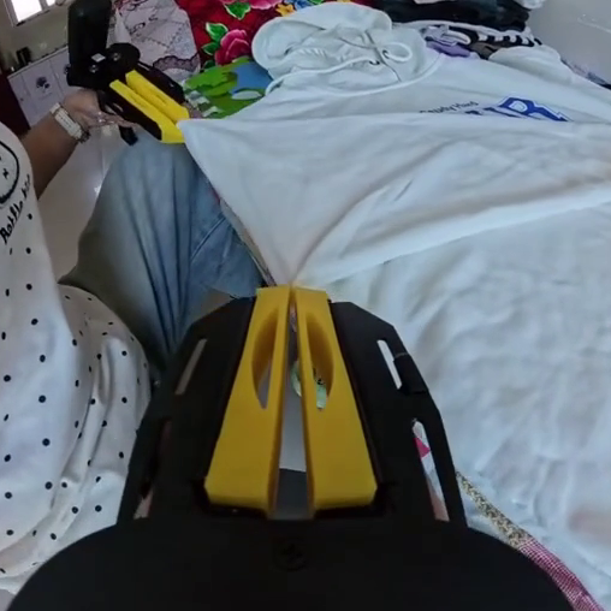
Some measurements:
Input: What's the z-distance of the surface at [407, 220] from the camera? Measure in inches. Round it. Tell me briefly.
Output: Approximately 9 inches.
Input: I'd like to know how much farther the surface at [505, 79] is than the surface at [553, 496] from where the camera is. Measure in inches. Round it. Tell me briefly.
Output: Something like 12 inches.
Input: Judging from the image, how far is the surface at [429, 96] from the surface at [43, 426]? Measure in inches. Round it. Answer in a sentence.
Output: They're about 23 inches apart.
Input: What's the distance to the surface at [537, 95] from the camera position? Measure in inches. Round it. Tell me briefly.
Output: Roughly 16 inches from the viewpoint.
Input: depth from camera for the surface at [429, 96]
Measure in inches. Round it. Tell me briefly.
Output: Depth: 16 inches.
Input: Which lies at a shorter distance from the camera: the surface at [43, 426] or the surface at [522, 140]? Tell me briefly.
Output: The surface at [43, 426], by the look of it.
